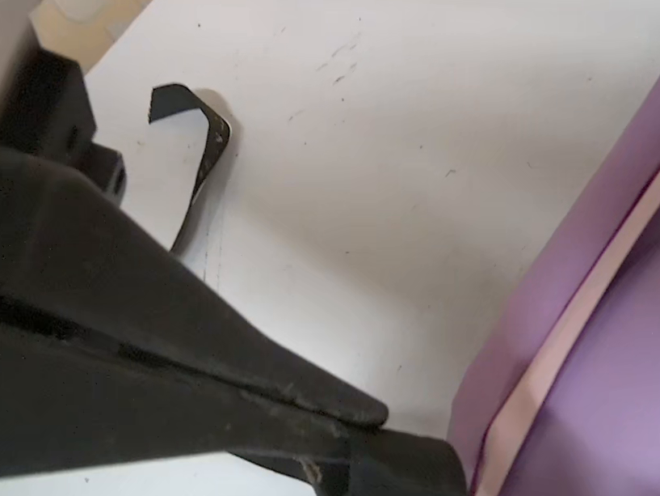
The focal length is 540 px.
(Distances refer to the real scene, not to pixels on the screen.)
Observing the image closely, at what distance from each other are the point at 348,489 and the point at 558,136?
0.812ft

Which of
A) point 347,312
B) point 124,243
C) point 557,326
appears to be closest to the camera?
point 124,243

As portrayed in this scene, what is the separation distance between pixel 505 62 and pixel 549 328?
8.34 inches

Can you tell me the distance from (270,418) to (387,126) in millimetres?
278

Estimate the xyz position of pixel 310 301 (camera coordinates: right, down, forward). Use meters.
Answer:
(-0.011, 0.029, 0.306)

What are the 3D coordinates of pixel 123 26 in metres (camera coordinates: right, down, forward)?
(-0.250, -0.248, 0.662)

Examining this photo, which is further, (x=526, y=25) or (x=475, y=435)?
(x=526, y=25)

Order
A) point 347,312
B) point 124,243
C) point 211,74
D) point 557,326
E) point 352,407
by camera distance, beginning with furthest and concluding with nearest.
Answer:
point 211,74
point 347,312
point 557,326
point 352,407
point 124,243

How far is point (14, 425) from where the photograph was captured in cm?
7.5

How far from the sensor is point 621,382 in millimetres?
134

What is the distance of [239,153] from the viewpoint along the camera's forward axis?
15.79 inches

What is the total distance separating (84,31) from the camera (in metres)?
0.633

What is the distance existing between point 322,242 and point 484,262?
96 millimetres

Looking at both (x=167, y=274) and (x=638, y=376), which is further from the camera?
(x=638, y=376)

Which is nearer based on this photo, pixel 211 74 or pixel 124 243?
pixel 124 243

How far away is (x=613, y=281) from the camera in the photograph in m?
0.152

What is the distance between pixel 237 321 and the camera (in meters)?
0.097

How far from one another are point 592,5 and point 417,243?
17.5 centimetres

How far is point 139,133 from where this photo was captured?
1.558 feet

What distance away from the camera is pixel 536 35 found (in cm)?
34.1

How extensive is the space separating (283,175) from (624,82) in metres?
0.203

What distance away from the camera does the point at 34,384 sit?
0.077 m

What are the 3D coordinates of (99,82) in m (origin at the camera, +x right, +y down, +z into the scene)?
(-0.236, -0.157, 0.557)
